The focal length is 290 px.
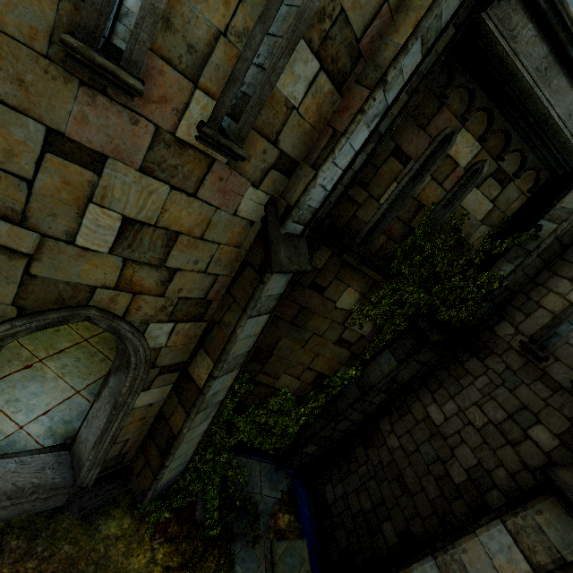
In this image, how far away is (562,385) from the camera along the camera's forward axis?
4562 mm

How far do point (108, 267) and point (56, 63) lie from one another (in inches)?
66.7

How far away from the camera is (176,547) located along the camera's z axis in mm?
5145

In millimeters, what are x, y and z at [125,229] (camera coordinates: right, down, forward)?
(-1602, -567, 2855)

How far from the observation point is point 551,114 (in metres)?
4.79

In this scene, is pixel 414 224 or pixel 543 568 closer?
pixel 543 568

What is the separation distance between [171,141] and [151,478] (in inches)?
221

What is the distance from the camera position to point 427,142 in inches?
199

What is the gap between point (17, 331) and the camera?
292 centimetres

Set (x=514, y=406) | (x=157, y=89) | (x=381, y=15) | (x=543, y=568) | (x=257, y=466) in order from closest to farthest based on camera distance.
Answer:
1. (x=157, y=89)
2. (x=381, y=15)
3. (x=543, y=568)
4. (x=514, y=406)
5. (x=257, y=466)

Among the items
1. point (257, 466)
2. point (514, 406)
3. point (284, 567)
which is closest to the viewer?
point (514, 406)

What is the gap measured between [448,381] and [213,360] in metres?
4.87

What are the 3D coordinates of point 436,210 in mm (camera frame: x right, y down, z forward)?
(2975, -1501, 5684)

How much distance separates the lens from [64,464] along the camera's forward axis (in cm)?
500

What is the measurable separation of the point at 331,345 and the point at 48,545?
596 cm

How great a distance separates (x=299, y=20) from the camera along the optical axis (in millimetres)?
2488

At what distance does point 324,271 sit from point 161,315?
131 inches

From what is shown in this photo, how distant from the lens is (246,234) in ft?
12.6

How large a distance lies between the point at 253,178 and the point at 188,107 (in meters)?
1.01

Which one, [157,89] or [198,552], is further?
[198,552]

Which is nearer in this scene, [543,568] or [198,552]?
[543,568]

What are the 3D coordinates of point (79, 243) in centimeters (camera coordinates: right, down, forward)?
(-198, -41, 274)

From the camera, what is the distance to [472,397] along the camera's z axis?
18.1 ft
